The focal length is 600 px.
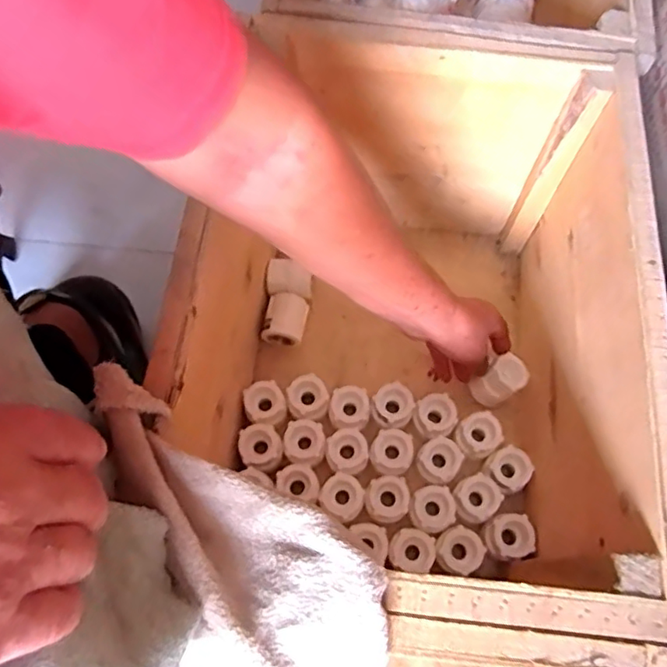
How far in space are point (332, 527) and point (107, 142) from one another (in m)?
0.216

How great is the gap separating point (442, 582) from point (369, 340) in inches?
14.04

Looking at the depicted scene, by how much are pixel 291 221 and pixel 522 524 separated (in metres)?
0.368

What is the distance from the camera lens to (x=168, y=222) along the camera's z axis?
2.310ft

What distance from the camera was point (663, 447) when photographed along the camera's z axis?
34.1 centimetres

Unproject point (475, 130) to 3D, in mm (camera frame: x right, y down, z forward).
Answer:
(129, -186, 543)

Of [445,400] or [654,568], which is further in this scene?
[445,400]

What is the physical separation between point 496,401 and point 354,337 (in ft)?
0.535

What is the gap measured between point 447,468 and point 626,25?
0.405 metres

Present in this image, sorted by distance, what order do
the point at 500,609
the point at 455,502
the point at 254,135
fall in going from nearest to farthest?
the point at 254,135 < the point at 500,609 < the point at 455,502

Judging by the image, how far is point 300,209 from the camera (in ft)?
1.040

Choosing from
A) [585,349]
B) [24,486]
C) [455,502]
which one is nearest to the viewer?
[24,486]

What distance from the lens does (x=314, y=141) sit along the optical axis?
290mm

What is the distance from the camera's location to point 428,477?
559 mm

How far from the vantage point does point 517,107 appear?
1.677 ft

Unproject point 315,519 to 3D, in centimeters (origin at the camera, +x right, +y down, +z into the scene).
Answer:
(-0.9, 9.9, 32.4)

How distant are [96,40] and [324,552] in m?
0.254

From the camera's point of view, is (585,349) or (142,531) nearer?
(142,531)

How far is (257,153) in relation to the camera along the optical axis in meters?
0.285

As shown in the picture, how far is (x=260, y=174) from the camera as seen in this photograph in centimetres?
29.5

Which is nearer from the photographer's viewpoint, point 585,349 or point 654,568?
point 654,568

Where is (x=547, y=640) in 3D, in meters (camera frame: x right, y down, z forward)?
(0.109, 0.156, 0.306)

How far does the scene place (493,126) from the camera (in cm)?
53.6
